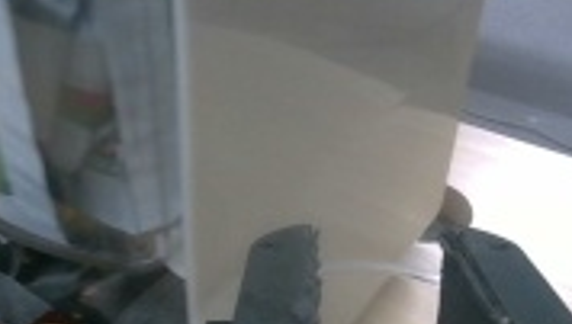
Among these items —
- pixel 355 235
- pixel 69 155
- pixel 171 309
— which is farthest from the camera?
pixel 355 235

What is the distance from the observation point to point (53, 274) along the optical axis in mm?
190

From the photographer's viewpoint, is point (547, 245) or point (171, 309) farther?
point (547, 245)

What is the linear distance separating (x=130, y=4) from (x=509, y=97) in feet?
5.727

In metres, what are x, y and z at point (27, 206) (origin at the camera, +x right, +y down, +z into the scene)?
(-0.048, 0.009, 0.131)

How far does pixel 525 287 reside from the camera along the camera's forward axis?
84mm

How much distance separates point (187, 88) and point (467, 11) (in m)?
0.136

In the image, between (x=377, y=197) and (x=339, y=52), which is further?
(x=377, y=197)

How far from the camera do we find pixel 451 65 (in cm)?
22.8

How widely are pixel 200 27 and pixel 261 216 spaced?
1.95 inches

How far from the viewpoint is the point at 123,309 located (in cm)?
17.8

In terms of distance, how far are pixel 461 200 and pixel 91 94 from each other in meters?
0.241

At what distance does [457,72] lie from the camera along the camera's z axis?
0.770ft

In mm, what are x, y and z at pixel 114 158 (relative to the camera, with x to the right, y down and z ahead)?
(-31, 0, 127)

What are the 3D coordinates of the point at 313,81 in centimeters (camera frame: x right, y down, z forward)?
(0.6, -1.6, 14.4)

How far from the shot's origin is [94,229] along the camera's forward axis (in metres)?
0.135

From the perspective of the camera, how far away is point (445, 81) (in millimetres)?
227

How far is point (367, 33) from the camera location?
0.161m

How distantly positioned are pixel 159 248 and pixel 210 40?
4.6cm

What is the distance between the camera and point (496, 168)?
35.2cm

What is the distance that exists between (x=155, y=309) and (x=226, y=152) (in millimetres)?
64

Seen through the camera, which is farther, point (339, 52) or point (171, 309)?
point (171, 309)

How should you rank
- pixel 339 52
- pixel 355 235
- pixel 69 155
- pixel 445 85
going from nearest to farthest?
1. pixel 69 155
2. pixel 339 52
3. pixel 355 235
4. pixel 445 85
